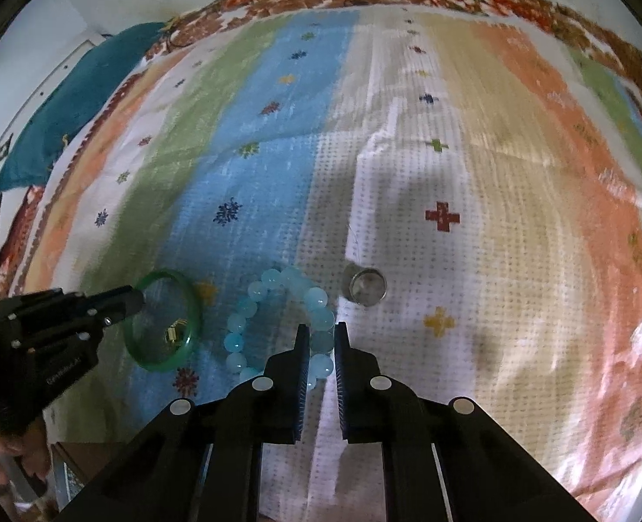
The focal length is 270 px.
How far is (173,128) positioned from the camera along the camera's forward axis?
252mm

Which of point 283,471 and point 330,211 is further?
point 330,211

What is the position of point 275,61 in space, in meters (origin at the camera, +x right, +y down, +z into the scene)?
(-0.057, -0.248, 0.260)

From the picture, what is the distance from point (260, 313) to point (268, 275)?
0.02m

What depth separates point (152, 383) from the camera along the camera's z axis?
142 millimetres

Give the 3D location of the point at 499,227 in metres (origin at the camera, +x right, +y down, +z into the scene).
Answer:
(0.104, -0.021, 0.130)

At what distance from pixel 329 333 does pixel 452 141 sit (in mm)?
152

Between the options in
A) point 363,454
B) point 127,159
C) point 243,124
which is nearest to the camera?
point 363,454

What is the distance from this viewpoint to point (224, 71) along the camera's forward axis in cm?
28.0

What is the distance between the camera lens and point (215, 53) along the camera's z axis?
1.065 ft

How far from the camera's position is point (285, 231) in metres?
0.16

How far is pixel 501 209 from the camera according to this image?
13.3cm

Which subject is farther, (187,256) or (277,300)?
(187,256)

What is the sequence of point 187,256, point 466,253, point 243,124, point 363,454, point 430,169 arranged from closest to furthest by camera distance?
1. point 363,454
2. point 466,253
3. point 430,169
4. point 187,256
5. point 243,124

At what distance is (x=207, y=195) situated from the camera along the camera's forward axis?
19.1 cm

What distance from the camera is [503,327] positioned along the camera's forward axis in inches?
4.41

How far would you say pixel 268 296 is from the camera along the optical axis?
0.485 ft

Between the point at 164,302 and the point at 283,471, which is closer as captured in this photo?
the point at 283,471

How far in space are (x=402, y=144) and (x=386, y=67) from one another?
12.2cm

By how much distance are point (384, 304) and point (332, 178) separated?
0.09 m

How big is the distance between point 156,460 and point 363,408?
0.06 metres

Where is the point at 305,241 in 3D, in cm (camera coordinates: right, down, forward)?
(-0.9, -1.2, 15.5)

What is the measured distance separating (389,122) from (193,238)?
0.17 metres
